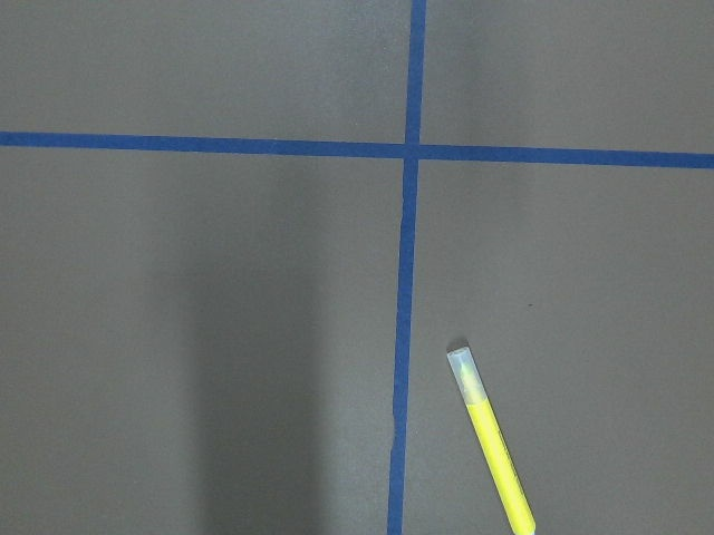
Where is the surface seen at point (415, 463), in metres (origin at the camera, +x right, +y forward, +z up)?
(0.041, 0.357, -0.137)

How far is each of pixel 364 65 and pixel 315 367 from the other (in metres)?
0.21

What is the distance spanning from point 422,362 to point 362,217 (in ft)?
0.36

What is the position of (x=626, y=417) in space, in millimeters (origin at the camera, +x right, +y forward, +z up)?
(184, 351, -104)

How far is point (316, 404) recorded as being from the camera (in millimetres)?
359

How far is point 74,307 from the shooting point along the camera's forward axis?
14.34 inches

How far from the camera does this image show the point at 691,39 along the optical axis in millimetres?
344

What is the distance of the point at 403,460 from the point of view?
1.173ft

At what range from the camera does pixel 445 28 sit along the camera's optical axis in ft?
1.15

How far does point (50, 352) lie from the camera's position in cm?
36.5

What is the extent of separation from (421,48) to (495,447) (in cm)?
27.7

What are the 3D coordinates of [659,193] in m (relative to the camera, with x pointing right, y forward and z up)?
(0.205, 0.347, 0.049)

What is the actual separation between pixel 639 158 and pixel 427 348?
0.19 meters

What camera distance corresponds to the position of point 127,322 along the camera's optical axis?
1.191 feet

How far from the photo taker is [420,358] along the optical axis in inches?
14.00

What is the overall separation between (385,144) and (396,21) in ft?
0.28

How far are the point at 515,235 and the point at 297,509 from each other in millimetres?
244

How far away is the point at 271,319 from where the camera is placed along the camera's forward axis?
0.36 meters
